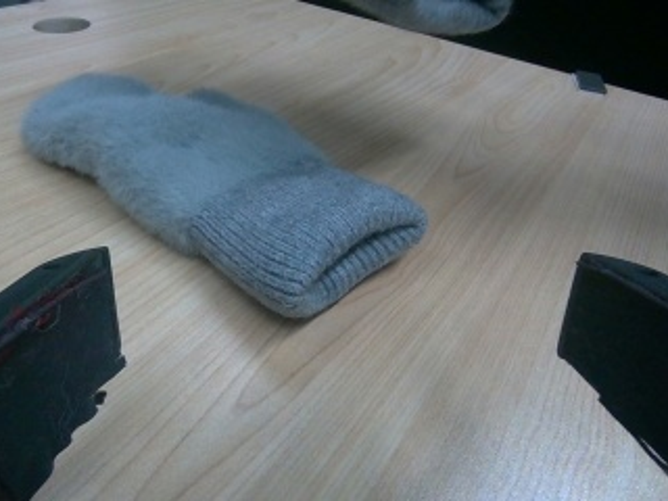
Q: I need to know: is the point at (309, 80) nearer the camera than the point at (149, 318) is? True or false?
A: False
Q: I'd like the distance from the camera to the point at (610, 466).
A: I'd estimate 5.8 inches.
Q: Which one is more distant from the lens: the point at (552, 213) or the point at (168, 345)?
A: Probably the point at (552, 213).
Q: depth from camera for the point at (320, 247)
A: It's 6.4 inches away.
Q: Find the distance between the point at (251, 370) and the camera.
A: Around 6.2 inches.
